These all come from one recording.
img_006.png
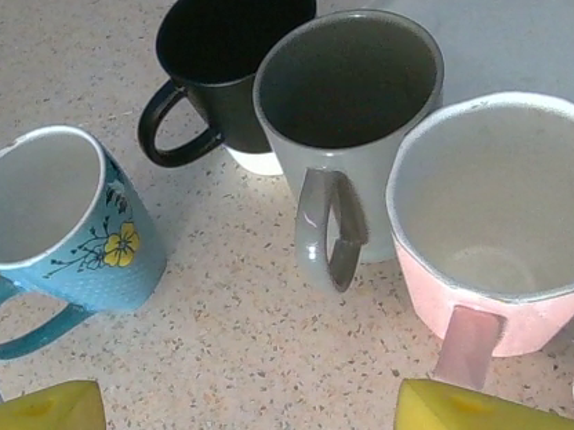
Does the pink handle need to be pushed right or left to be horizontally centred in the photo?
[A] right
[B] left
B
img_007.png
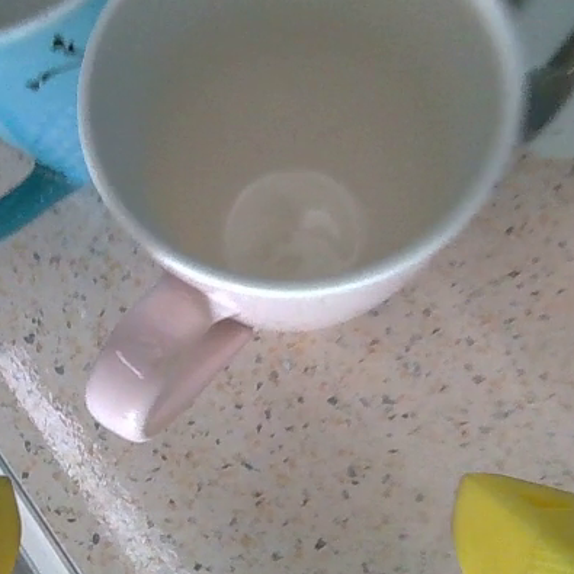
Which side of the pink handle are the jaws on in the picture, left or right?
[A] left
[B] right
B
